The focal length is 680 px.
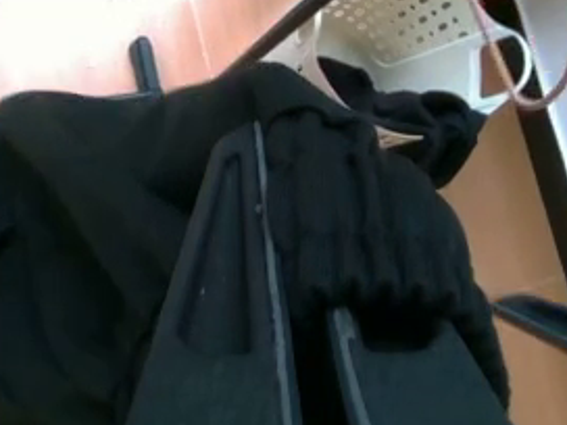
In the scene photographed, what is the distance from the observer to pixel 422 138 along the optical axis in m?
1.210

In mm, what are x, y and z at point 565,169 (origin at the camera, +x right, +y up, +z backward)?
(685, 107, -1714)

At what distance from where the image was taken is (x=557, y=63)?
5.401 ft

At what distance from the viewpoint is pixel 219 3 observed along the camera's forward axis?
55.33 inches

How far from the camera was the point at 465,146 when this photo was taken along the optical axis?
1235 millimetres

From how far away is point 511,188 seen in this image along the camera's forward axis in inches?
67.77

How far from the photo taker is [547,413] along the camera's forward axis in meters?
1.638

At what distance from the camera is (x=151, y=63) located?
127.8 centimetres

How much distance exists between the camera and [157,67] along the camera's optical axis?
1295mm

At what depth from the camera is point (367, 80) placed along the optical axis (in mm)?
1505

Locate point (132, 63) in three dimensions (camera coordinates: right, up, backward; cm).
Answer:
(-29.7, 29.0, -128.9)

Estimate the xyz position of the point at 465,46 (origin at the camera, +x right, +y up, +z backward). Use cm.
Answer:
(35.5, 32.8, -135.4)
